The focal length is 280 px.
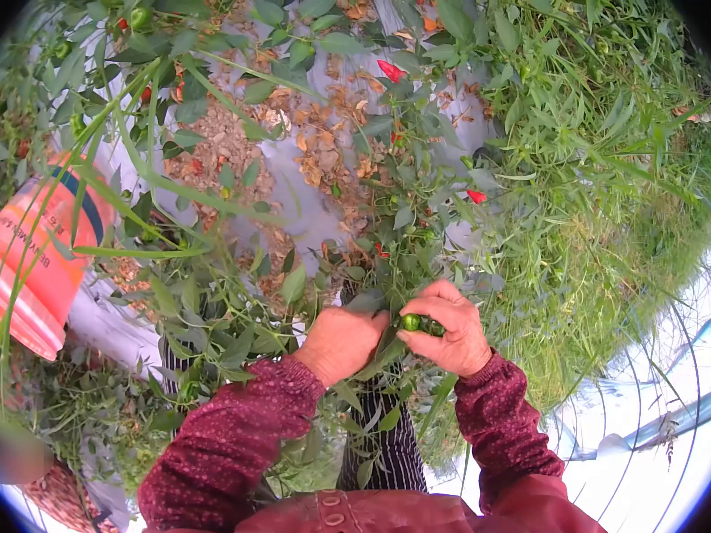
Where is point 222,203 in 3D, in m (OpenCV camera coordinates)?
(-0.279, -0.134, 0.519)

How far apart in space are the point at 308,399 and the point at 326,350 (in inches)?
2.40

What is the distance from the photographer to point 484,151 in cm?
50.3

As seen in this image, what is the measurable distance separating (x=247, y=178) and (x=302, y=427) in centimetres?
45.9

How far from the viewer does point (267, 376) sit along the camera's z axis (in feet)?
0.88

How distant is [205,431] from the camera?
0.20m

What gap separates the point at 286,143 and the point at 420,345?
425 millimetres

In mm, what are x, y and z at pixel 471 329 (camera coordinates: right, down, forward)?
(124, 66, 269)

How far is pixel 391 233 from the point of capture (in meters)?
0.39

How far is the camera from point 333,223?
25.23 inches

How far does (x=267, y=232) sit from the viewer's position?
601 millimetres

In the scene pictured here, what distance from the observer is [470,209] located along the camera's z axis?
0.47m

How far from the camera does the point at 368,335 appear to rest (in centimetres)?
30.4

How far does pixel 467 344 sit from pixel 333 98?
45.0 cm

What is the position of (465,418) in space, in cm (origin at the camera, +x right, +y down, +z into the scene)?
(14.2, 19.4, 29.3)

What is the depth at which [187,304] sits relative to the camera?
29.1cm
